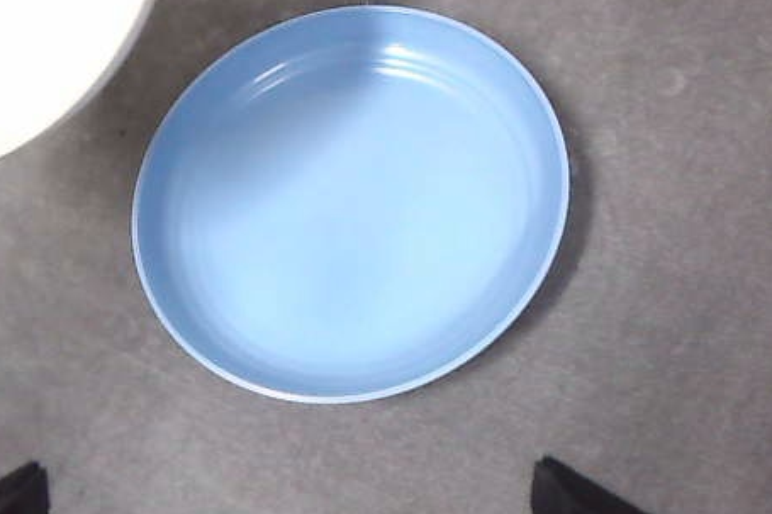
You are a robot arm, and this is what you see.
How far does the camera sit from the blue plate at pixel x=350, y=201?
roughly 36.5 centimetres

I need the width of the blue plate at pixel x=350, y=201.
roughly 19.6 centimetres

